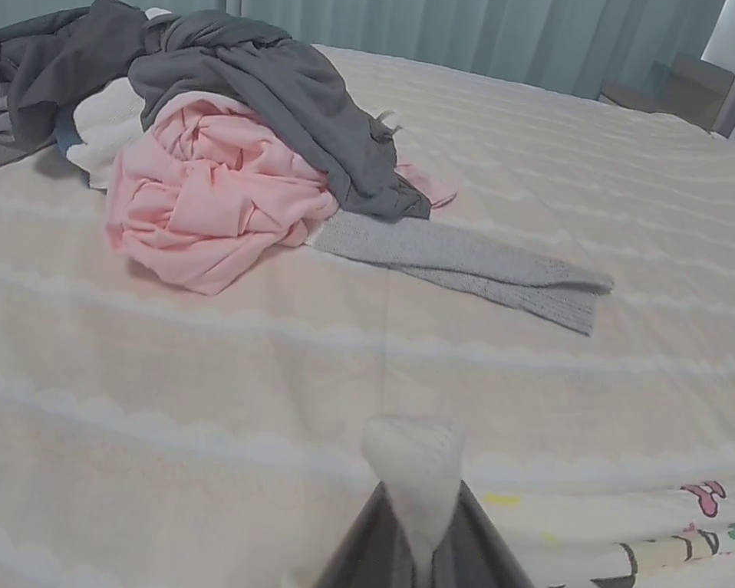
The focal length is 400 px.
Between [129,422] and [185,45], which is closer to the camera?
[129,422]

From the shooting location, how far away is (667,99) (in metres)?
1.195

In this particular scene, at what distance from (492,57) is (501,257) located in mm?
1202

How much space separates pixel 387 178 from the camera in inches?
13.34

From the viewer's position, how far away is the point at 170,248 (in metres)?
0.241

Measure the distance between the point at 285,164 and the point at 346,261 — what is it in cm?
8.3

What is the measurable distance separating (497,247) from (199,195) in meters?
0.223

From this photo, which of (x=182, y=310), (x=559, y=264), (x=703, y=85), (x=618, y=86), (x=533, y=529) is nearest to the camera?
(x=533, y=529)

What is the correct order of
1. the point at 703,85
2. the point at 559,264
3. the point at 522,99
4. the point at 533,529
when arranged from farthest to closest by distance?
the point at 703,85 > the point at 522,99 > the point at 559,264 > the point at 533,529

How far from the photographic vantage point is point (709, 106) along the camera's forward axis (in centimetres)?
100.2

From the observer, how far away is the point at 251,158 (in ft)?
0.860

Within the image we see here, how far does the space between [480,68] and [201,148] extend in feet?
4.137

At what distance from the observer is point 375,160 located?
34.5cm

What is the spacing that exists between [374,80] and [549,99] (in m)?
0.489

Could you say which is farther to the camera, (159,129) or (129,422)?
(159,129)

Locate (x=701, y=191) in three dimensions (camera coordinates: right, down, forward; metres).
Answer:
(0.602, -0.183, 0.554)

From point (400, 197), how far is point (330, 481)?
233 millimetres

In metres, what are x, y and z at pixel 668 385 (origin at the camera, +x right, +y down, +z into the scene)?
(0.210, 0.068, 0.229)

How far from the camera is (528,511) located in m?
0.154

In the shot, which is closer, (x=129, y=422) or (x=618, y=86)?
(x=129, y=422)

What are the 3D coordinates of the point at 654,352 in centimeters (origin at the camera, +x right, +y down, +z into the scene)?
(21.5, 4.7, 25.3)

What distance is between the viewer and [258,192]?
0.854ft

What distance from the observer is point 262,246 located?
272 millimetres
